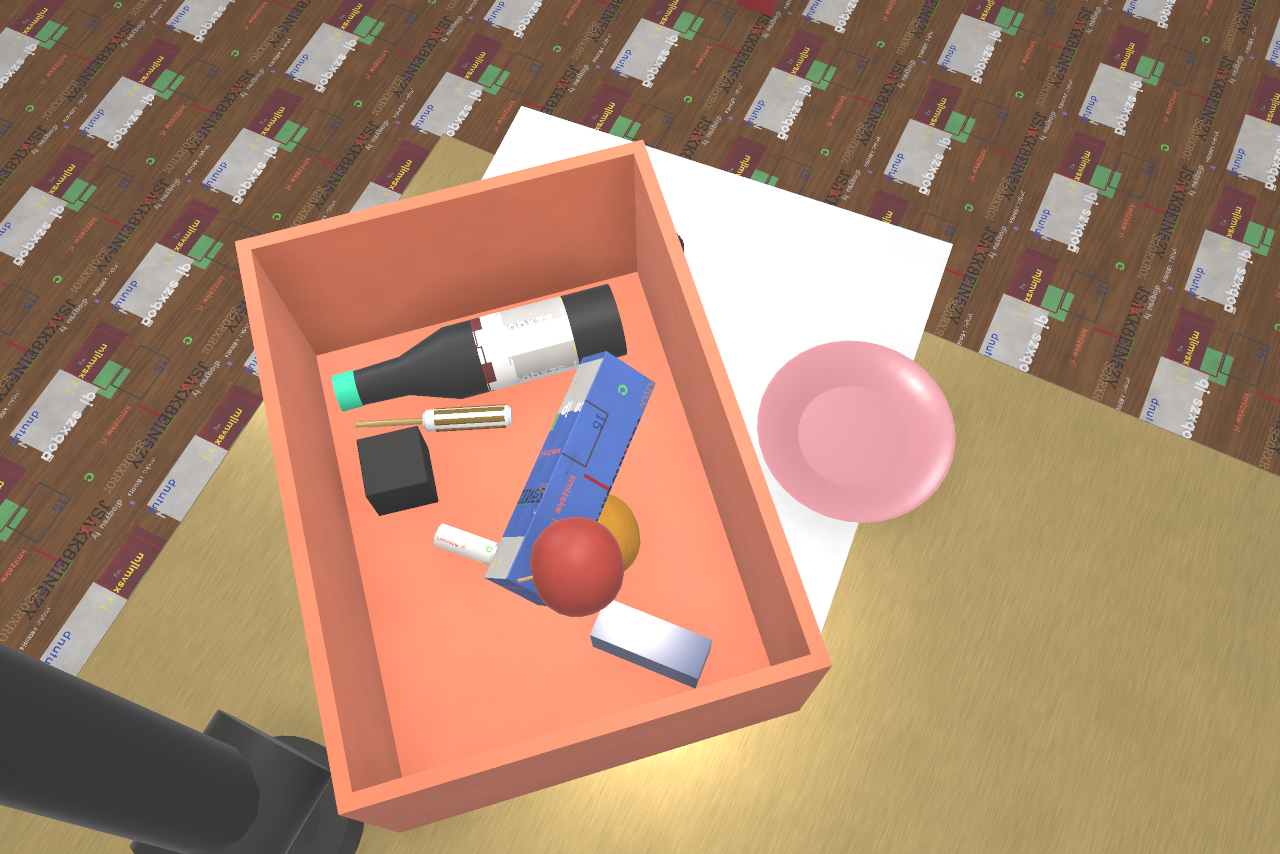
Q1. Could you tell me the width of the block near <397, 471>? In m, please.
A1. 0.052

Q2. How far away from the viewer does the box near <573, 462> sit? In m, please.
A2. 0.796

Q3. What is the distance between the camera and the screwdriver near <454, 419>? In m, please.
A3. 0.910

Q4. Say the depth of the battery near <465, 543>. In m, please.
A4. 0.869

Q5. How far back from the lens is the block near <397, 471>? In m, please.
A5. 0.861

